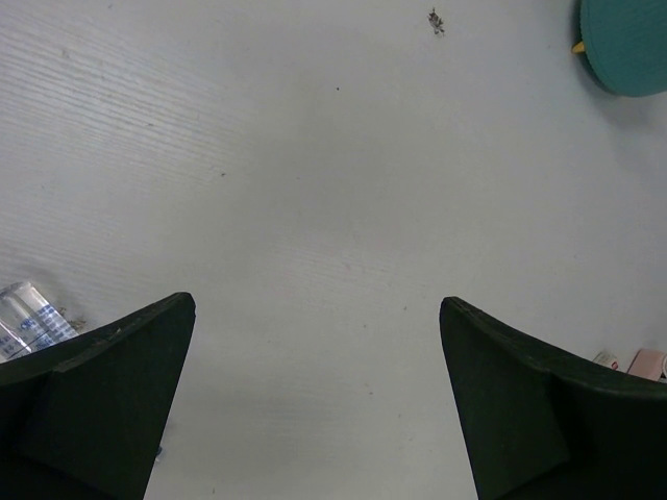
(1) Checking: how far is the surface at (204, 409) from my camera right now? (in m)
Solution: The camera is separated from the surface at (204, 409) by 0.272 m.
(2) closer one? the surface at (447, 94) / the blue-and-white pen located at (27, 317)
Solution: For the surface at (447, 94) versus the blue-and-white pen located at (27, 317), closer to the camera is the blue-and-white pen located at (27, 317).
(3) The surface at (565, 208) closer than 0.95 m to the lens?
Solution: yes
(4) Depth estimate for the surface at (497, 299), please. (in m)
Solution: The surface at (497, 299) sits 0.376 m from the camera.
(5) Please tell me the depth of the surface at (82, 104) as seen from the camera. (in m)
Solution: Measured from the camera, the surface at (82, 104) is 0.240 m away.
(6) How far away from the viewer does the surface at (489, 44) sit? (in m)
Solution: Relative to the camera, the surface at (489, 44) sits at a depth of 0.368 m.
